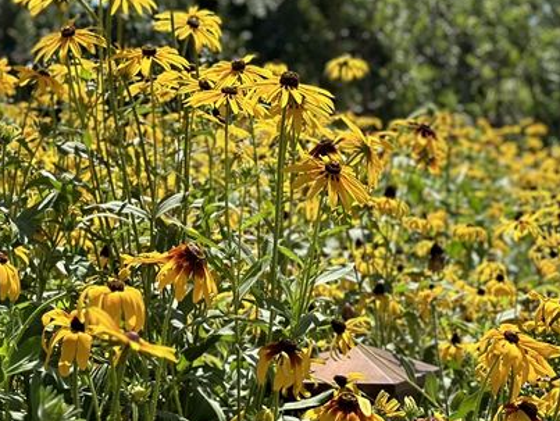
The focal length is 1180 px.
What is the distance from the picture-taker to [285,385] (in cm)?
197

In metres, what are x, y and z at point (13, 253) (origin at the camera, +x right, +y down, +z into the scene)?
(-0.56, 0.09, 2.46)

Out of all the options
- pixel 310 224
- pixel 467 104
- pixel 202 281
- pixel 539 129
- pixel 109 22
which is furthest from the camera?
pixel 467 104

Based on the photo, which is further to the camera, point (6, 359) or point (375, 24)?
point (375, 24)

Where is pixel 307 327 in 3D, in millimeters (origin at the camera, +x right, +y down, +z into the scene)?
(50, 210, 2133)

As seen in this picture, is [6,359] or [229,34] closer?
[6,359]

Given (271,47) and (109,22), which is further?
(271,47)

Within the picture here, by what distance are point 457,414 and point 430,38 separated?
498 inches

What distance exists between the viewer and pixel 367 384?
246cm

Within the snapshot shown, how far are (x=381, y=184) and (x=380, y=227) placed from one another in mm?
1081

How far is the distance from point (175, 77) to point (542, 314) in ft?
2.85

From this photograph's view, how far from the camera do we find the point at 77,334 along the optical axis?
1765 millimetres

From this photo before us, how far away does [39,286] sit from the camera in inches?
97.4

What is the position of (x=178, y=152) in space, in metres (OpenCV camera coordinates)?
(-0.24, -0.14, 2.77)

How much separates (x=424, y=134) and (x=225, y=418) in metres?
1.20

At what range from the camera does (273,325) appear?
225 centimetres

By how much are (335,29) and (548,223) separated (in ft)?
41.7

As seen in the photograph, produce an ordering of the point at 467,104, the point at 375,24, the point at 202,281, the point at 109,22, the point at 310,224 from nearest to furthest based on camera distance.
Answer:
the point at 202,281, the point at 109,22, the point at 310,224, the point at 467,104, the point at 375,24

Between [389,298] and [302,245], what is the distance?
12.5 inches

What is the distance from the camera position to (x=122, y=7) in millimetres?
2556

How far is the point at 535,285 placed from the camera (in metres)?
4.01

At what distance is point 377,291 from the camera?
3035 millimetres

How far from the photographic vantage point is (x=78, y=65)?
2.55m
